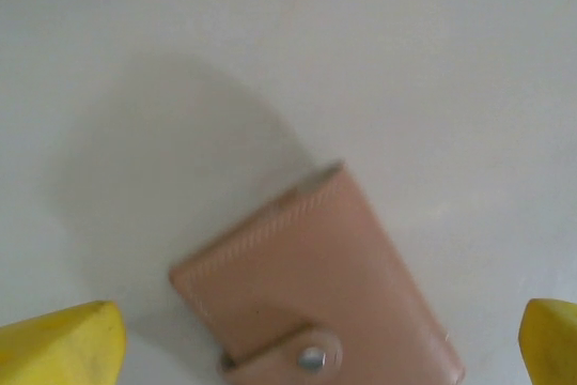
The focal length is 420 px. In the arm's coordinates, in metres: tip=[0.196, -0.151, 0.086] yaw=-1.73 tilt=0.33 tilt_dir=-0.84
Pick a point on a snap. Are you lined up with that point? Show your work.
Snap: at (312, 359)
Spot straight below the gripper: (286, 235)
Gap right in the image: about 0.008 m
Gap up in the image: about -0.047 m
Image right, in the arm's axes = (cos(yaw), sin(yaw)) = (cos(-1.73), sin(-1.73)) = (-0.159, -0.987)
Image up, in the arm's axes = (-sin(yaw), cos(yaw)) = (0.987, -0.159)
Move = gap right * image right + gap up * image up = 0.008 * (-0.159, -0.987) + (-0.047) * (0.987, -0.159) = (-0.048, 0.000) m
Target = tip + move = (0.196, -0.151) + (-0.048, 0.000) = (0.148, -0.151) m
Length of the move = sqrt((-0.048)^2 + 0.000^2) = 0.048 m
Lined up (within 0.02 m)? 0.048 >= 0.02, so no
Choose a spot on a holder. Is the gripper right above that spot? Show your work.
Holder: at (320, 299)
Spot straight below the gripper: (286, 235)
Gap right in the image: about 0.012 m
Gap up in the image: about -0.026 m
Image right, in the arm's axes = (cos(yaw), sin(yaw)) = (cos(-1.73), sin(-1.73)) = (-0.159, -0.987)
Image up, in the arm's axes = (-sin(yaw), cos(yaw)) = (0.987, -0.159)
Move = gap right * image right + gap up * image up = 0.012 * (-0.159, -0.987) + (-0.026) * (0.987, -0.159) = (-0.028, -0.008) m
Target = tip + move = (0.196, -0.151) + (-0.028, -0.008) = (0.168, -0.159) m
Length of the move = sqrt((-0.028)^2 + (-0.008)^2) = 0.029 m
Lined up (within 0.02 m)? 0.029 >= 0.02, so no
